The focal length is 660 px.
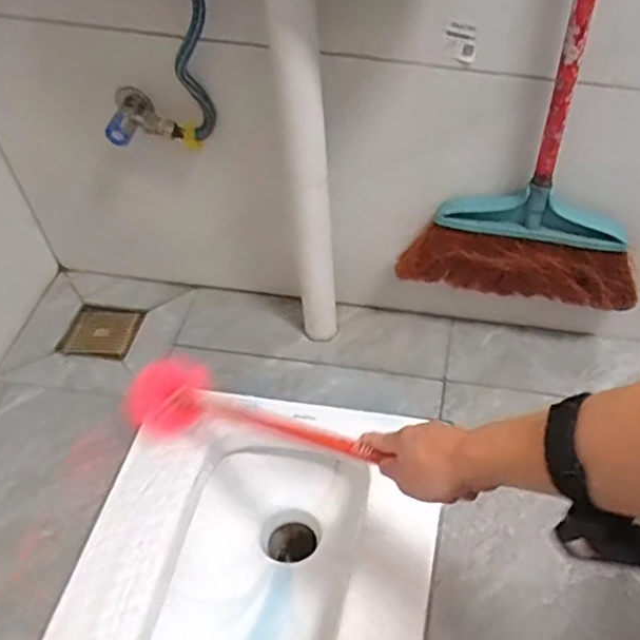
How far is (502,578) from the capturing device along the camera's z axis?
0.725 meters

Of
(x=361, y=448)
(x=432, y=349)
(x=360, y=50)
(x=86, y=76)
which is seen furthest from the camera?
(x=432, y=349)

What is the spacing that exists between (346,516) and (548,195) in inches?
19.81

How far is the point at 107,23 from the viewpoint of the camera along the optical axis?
2.684 feet

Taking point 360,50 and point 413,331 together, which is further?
point 413,331

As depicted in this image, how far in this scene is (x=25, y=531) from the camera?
0.815m

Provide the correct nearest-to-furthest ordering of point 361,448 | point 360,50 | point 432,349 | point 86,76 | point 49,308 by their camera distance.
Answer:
point 361,448, point 360,50, point 86,76, point 432,349, point 49,308

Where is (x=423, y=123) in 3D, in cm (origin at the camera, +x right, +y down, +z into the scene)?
(12.9, -23.8, 82.7)

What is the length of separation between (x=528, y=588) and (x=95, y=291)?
30.80 inches

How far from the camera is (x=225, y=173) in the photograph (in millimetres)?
930

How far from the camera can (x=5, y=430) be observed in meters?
0.912

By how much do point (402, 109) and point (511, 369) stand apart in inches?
15.43

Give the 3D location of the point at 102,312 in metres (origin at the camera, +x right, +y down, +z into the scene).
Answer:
(-0.323, -0.007, 1.075)

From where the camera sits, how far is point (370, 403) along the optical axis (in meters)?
0.927

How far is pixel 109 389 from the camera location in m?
0.950

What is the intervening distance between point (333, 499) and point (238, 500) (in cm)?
13.2

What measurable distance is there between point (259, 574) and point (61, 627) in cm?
23.4

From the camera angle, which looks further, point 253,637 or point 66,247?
point 66,247

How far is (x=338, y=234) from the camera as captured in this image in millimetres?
965

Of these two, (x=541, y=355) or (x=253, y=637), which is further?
(x=541, y=355)

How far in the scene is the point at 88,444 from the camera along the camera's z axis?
869 mm

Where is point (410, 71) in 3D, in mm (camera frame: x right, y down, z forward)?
(106, -279, 774)

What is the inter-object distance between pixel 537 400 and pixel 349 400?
265 millimetres
